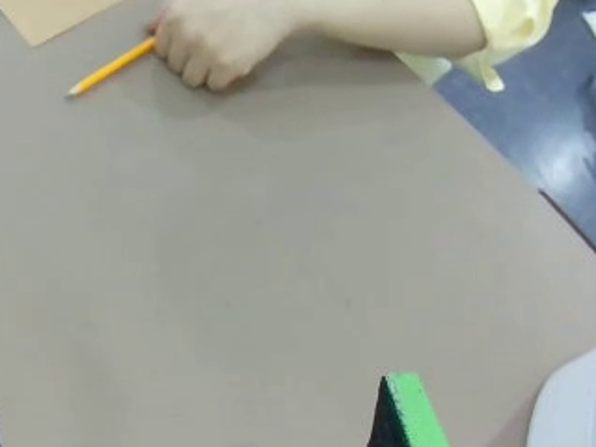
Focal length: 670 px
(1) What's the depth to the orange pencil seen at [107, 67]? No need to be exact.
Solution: Estimated at 0.53 meters.
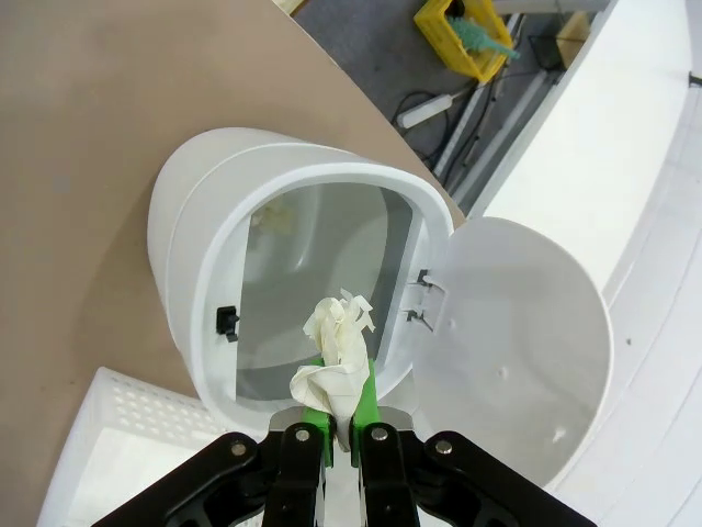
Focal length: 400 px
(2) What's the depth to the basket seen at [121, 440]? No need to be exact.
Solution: Estimated at 0.20 meters.
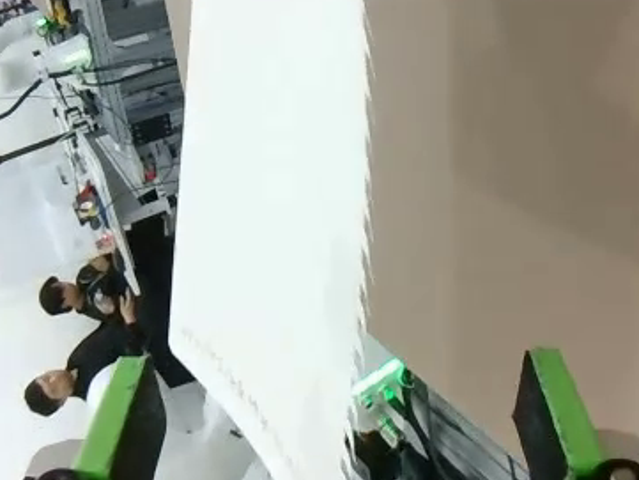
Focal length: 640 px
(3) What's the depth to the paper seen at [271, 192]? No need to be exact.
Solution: Estimated at 0.21 meters.
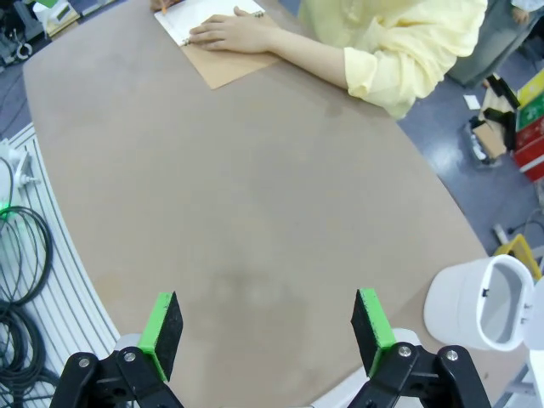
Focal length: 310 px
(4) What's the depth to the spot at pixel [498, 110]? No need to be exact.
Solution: Estimated at 1.72 meters.
